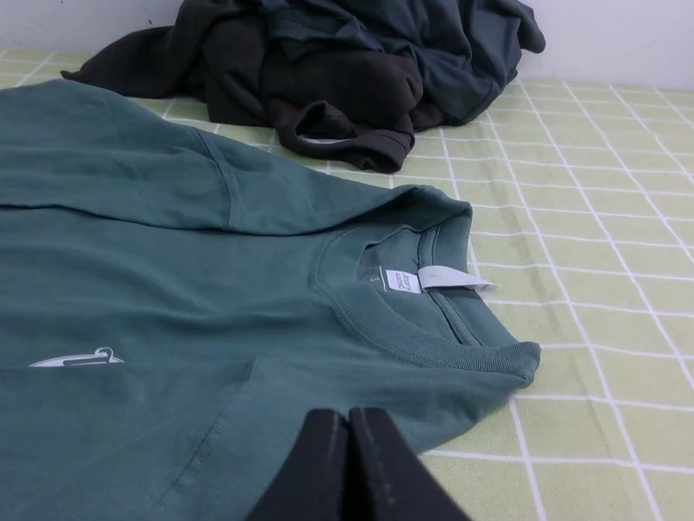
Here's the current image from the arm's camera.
camera depth of point (295, 89)	0.56 m.
point (406, 243) → point (295, 89) length	0.19 m.
camera depth of point (230, 66)	0.57 m.
depth reading for point (485, 400)	0.32 m.
closer one (point (47, 66), point (669, 291))	Point (669, 291).
distance between point (669, 291) and point (485, 400)	0.16 m.
